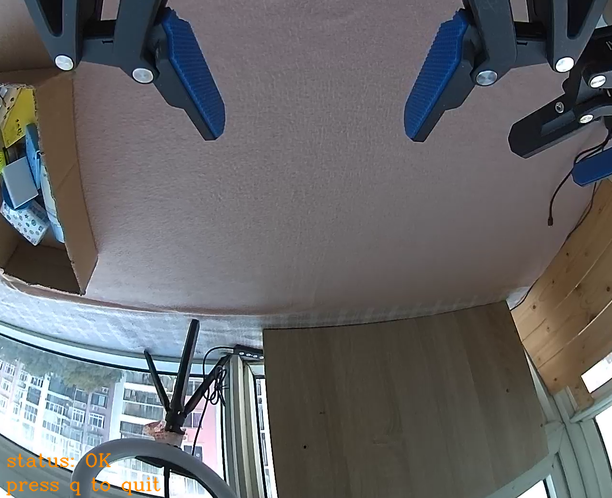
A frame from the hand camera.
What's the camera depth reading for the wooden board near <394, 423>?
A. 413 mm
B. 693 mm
A.
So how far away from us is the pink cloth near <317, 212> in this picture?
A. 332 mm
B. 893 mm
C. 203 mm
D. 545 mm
A.
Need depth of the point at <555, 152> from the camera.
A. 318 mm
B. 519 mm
A.
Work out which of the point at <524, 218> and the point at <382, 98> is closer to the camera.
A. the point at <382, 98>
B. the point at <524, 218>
A.
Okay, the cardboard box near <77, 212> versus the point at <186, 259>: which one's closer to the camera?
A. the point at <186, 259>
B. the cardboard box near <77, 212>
B.
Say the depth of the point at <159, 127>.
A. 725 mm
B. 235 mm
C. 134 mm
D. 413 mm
B.
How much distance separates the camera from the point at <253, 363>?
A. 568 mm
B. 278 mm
A.
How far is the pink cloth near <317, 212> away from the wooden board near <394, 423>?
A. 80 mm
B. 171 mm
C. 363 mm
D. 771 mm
C.
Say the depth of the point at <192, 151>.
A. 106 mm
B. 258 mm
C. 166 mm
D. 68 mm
B.
